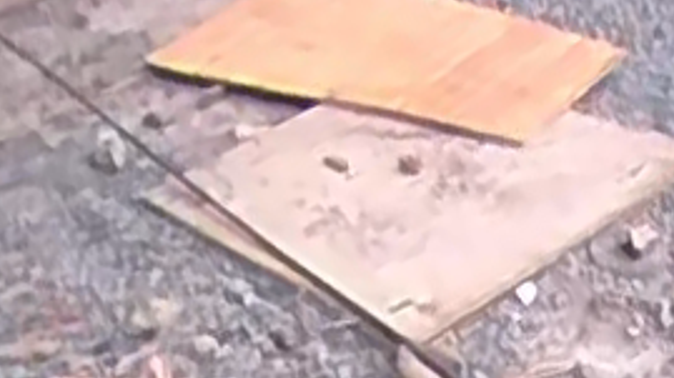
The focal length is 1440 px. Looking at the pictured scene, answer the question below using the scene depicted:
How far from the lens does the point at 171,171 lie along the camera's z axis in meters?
1.477

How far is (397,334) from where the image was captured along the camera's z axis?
120.1 centimetres

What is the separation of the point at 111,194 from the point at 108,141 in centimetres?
10.9

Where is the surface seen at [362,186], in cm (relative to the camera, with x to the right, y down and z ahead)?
(2.5, -0.2, 140.6)

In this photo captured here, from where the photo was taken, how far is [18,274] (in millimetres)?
1363

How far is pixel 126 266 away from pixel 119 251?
0.029 metres

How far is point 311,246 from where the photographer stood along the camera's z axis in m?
1.335

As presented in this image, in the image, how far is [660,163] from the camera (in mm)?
1396

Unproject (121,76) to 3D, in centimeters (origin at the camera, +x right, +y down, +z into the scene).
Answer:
(-24.6, -12.8, 168.8)

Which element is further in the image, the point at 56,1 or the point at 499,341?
the point at 56,1

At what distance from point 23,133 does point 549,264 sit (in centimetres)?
63.4

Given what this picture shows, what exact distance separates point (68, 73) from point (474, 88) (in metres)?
0.485

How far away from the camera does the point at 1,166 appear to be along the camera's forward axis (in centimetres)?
151.6

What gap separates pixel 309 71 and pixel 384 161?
21.3 centimetres

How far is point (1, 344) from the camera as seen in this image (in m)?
1.275

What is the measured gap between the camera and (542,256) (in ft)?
4.205

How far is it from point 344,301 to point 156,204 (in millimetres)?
277

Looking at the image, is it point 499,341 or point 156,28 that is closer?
point 499,341

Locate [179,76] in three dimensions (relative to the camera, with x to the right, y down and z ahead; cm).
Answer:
(-17.8, -12.7, 166.3)

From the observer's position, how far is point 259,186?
1.422 m
